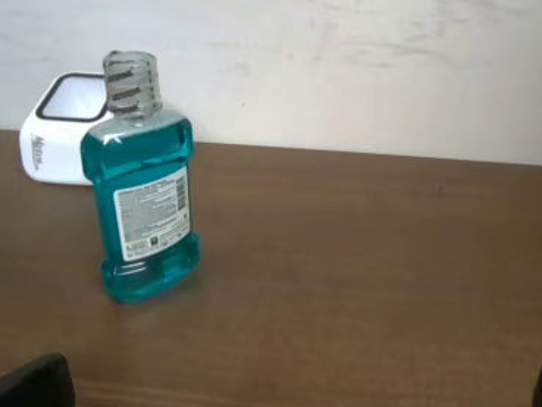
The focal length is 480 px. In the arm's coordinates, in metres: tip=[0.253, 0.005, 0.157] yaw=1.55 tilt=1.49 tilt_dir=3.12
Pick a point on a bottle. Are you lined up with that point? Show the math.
Bottle: pixel (137, 147)
Spot straight below the gripper: below the picture
Gap right in the picture ≈ -0.106 m
Gap up in the picture ≈ 0.218 m
Picture right, in the arm's axes = (cos(yaw), sin(yaw)) = (cos(1.55), sin(1.55)) = (0.021, 1.000)
Picture up, in the arm's axes = (-sin(yaw), cos(yaw)) = (-1.000, 0.021)
Move = gap right × picture right + gap up × picture up = -0.106 × (0.021, 1.000) + 0.218 × (-1.000, 0.021) = (-0.220, -0.101) m
Goal = tip + move = (0.253, 0.005) + (-0.220, -0.101) = (0.033, -0.096) m
Length of the move = √((-0.220)² + (-0.101)²) = 0.242 m
Lined up (within 0.02 m)? 0.242 ≥ 0.02, so no
